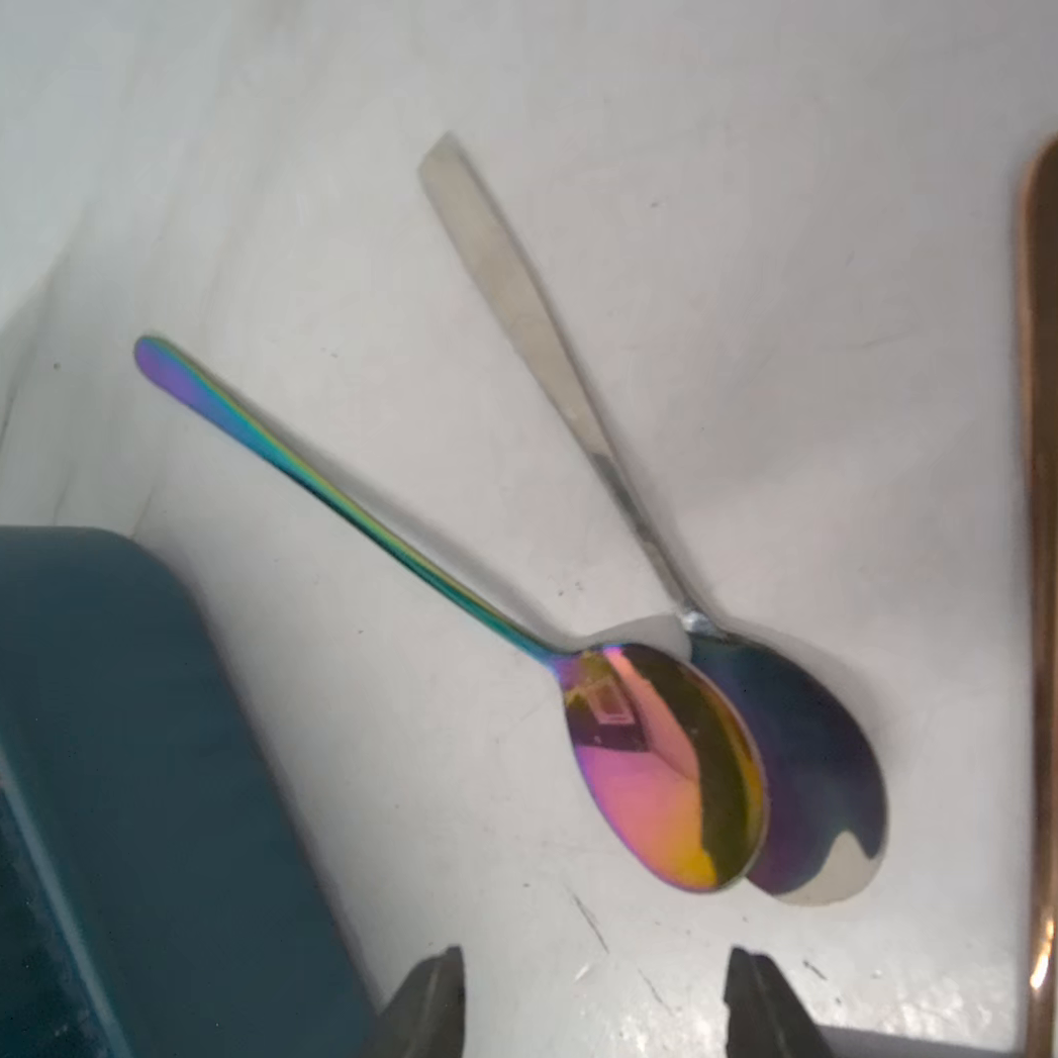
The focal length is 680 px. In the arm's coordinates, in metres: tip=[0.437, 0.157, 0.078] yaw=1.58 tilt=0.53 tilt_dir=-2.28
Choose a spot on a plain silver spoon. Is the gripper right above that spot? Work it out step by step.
Plain silver spoon: pixel (814, 797)
Where the gripper would land: (679, 862)
Gap right in the image ~ 0.024 m
Gap up in the image ~ 0.014 m
Image right, in the arm's axes = (cos(yaw), sin(yaw)) = (cos(1.58), sin(1.58)) = (-0.009, 1.000)
Image up, in the arm's axes = (-sin(yaw), cos(yaw)) = (-1.000, -0.009)
Move = gap right * image right + gap up * image up = 0.024 * (-0.009, 1.000) + 0.014 * (-1.000, -0.009) = (-0.014, 0.024) m
Goal = tip + move = (0.437, 0.157) + (-0.014, 0.024) = (0.423, 0.181) m
Length of the move = sqrt((-0.014)**2 + 0.024**2) = 0.028 m
Lined up (within 0.02 m)? 0.028 >= 0.02, so no
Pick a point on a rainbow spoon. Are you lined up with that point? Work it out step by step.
Rainbow spoon: pixel (657, 782)
Where the gripper would land: (679, 862)
Gap right in the image ~ -0.005 m
Gap up in the image ~ 0.014 m
Image right, in the arm's axes = (cos(yaw), sin(yaw)) = (cos(1.58), sin(1.58)) = (-0.009, 1.000)
Image up, in the arm's axes = (-sin(yaw), cos(yaw)) = (-1.000, -0.009)
Move = gap right * image right + gap up * image up = -0.005 * (-0.009, 1.000) + 0.014 * (-1.000, -0.009) = (-0.014, -0.005) m
Goal = tip + move = (0.437, 0.157) + (-0.014, -0.005) = (0.423, 0.152) m
Length of the move = sqrt((-0.014)**2 + (-0.005)**2) = 0.015 m
Lined up (within 0.02 m)? 0.015 < 0.02, so yes
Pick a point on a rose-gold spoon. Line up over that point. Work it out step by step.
Rose-gold spoon: pixel (1051, 523)
Where the gripper would land: (679, 862)
Gap right in the image ~ 0.060 m
Gap up in the image ~ 0.061 m
Image right, in the arm's axes = (cos(yaw), sin(yaw)) = (cos(1.58), sin(1.58)) = (-0.009, 1.000)
Image up, in the arm's axes = (-sin(yaw), cos(yaw)) = (-1.000, -0.009)
Move = gap right * image right + gap up * image up = 0.060 * (-0.009, 1.000) + 0.061 * (-1.000, -0.009) = (-0.062, 0.059) m
Goal = tip + move = (0.437, 0.157) + (-0.062, 0.059) = (0.375, 0.216) m
Length of the move = sqrt((-0.062)**2 + 0.059**2) = 0.086 m
Lined up before moving (within 0.02 m)? 0.086 >= 0.02, so no
